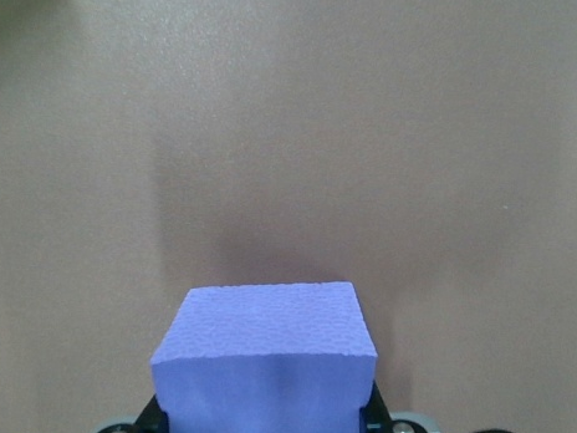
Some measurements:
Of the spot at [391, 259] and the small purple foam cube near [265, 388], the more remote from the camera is the spot at [391, 259].
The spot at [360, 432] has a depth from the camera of 0.121 meters.
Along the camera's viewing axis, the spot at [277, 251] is 0.179 meters out.
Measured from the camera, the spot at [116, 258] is 0.179 meters away.
